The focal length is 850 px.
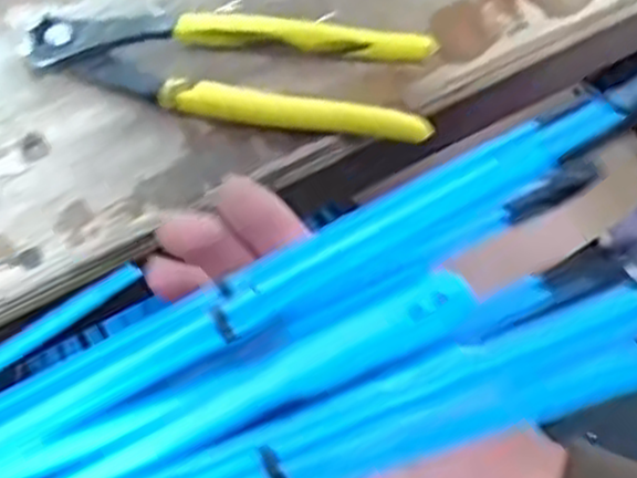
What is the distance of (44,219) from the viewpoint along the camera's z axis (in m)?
0.314

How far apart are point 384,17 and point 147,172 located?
131mm

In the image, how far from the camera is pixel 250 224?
0.268 m

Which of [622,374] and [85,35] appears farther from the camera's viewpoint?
[85,35]

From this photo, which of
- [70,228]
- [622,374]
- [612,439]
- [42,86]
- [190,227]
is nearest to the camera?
[622,374]

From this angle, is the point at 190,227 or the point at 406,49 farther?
the point at 406,49

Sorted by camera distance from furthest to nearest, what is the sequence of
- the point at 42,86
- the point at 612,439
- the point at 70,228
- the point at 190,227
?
the point at 612,439, the point at 42,86, the point at 70,228, the point at 190,227

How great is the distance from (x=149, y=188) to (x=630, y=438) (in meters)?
0.993

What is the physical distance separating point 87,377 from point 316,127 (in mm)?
150

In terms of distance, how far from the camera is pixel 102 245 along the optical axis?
1.016ft

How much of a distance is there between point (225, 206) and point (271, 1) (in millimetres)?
152

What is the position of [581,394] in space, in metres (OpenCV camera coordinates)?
(0.061, 0.036, 0.202)

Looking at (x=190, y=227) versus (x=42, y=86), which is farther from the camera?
(x=42, y=86)

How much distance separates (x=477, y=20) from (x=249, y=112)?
11.3 cm

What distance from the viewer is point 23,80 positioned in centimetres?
34.7

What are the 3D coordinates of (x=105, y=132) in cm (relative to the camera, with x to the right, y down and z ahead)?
(-8.5, -4.3, 33.6)

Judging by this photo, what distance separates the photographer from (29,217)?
0.313 meters

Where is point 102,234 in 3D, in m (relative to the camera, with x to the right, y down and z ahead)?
(-0.080, -0.002, 0.311)

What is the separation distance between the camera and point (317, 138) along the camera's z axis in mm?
339

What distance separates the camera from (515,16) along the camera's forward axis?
0.380 m

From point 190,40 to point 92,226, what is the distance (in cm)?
9.2

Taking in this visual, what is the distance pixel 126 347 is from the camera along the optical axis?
0.230 m

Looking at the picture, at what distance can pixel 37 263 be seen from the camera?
0.306m
